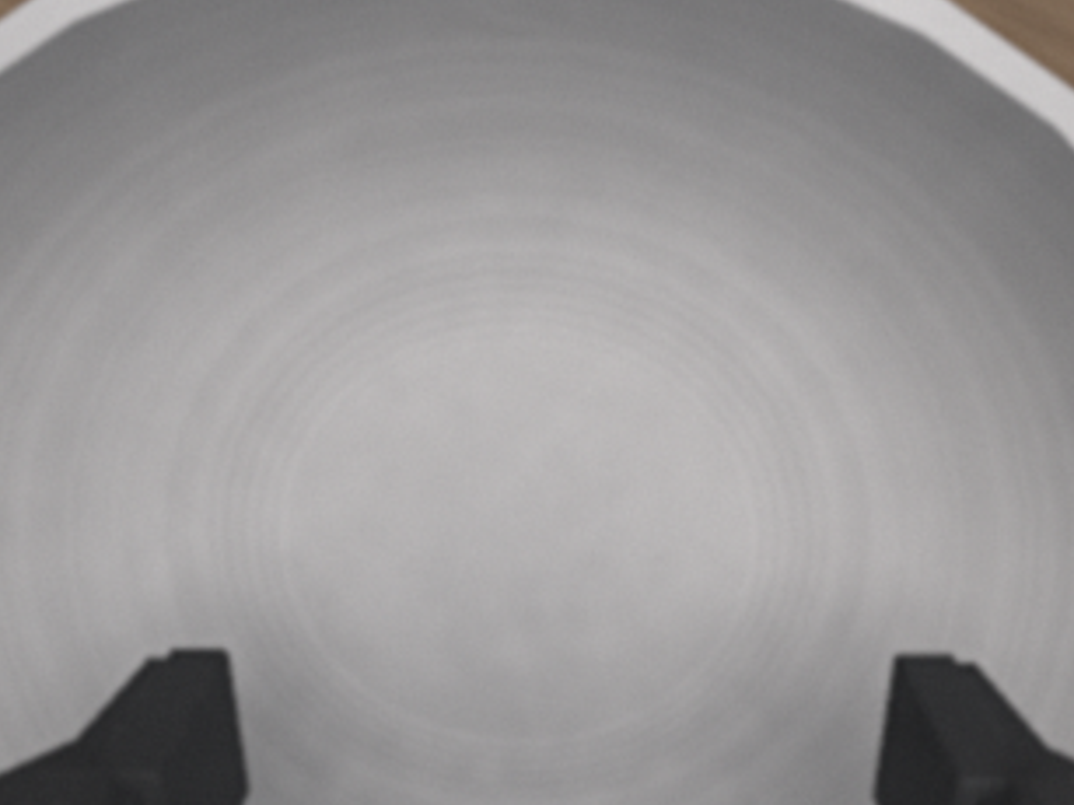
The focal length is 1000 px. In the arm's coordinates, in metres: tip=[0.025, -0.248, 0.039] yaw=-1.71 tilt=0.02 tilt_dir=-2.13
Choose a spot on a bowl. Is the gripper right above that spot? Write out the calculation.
Bowl: at (502, 481)
Where the gripper would land: (558, 545)
Gap right in the image ≈ -0.008 m
Gap up in the image ≈ 0.011 m
Image right, in the arm's axes = (cos(yaw), sin(yaw)) = (cos(-1.71), sin(-1.71)) = (-0.139, -0.990)
Image up, in the arm's axes = (-sin(yaw), cos(yaw)) = (0.990, -0.139)
Move = gap right * image right + gap up * image up = -0.008 * (-0.139, -0.990) + 0.011 * (0.990, -0.139) = (0.012, 0.006) m
Target = tip + move = (0.025, -0.248) + (0.012, 0.006) = (0.037, -0.242) m
Length of the move = sqrt(0.012^2 + 0.006^2) = 0.013 m
Lined up (within 0.02 m)? 0.013 < 0.02, so yes
